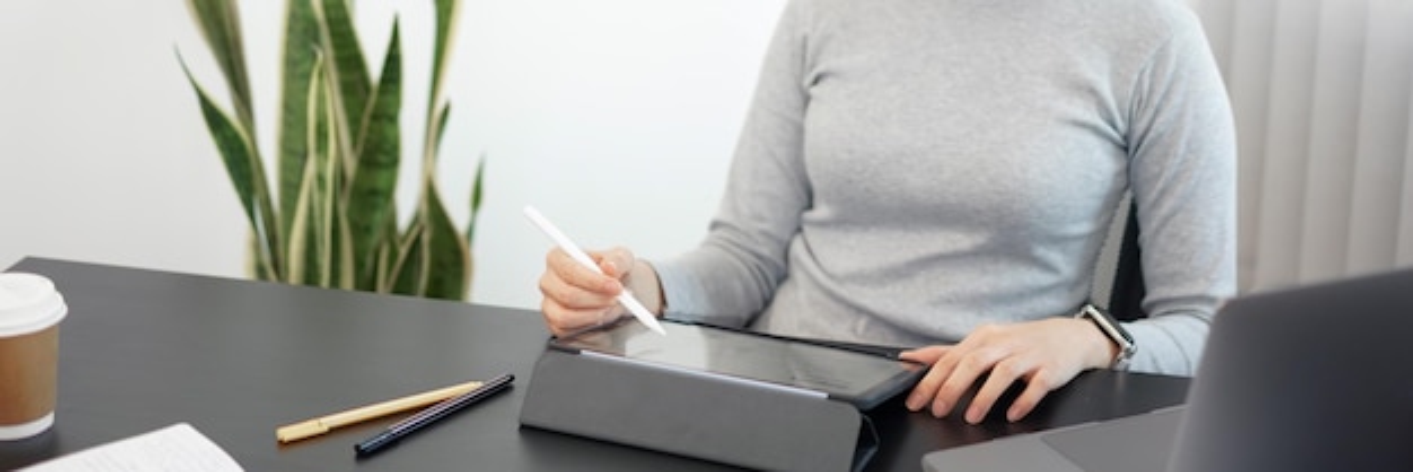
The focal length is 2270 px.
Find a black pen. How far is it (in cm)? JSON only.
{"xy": [432, 416], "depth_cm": 147.0}
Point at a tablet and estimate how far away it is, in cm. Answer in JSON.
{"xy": [755, 360], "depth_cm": 148.9}
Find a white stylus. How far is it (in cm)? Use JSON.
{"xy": [590, 263], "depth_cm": 164.9}
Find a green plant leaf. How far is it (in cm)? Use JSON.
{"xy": [378, 165], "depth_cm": 254.4}
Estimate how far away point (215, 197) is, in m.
2.949
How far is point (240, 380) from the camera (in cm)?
154.8
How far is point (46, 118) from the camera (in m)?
2.885
